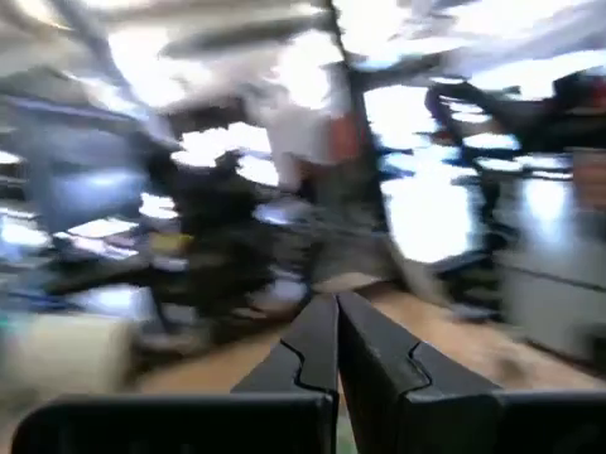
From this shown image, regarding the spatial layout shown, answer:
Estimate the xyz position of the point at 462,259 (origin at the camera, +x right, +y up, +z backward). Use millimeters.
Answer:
(359, -73, -927)

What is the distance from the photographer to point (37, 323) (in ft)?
1.74

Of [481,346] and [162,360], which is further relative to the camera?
[162,360]

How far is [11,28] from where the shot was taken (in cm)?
272.9

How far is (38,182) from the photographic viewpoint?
1.34m

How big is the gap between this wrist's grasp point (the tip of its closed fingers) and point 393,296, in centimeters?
70.5

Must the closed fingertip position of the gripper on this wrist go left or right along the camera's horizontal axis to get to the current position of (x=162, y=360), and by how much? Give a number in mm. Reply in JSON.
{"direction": "left", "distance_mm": 265}

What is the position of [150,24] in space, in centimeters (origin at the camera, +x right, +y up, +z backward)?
(-106.6, 141.7, -283.5)

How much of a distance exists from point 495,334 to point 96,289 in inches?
45.36

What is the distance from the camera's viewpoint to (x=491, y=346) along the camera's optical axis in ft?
1.73

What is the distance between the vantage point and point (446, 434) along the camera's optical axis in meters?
0.05

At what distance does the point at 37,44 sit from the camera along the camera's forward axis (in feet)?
9.02

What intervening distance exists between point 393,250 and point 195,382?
436 mm

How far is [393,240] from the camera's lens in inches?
31.61

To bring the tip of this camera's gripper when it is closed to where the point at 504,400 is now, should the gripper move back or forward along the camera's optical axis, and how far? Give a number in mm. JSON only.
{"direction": "back", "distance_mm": 73}

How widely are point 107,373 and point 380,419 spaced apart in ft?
1.77

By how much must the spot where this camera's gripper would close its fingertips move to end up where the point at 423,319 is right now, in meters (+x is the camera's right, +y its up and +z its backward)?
(0.184, -0.127, -0.543)

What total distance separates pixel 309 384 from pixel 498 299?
3.141 ft

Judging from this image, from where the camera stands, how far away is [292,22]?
295.1cm

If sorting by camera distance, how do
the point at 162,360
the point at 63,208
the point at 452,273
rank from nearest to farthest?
the point at 162,360
the point at 452,273
the point at 63,208

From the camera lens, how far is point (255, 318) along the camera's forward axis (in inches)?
30.99

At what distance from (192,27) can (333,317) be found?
3.23 m

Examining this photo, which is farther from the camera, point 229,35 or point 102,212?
point 229,35

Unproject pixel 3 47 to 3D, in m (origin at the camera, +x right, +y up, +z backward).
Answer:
(-2.037, 1.222, -2.716)

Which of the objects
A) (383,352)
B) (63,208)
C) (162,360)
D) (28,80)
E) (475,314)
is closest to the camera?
(383,352)

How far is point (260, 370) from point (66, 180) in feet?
5.02
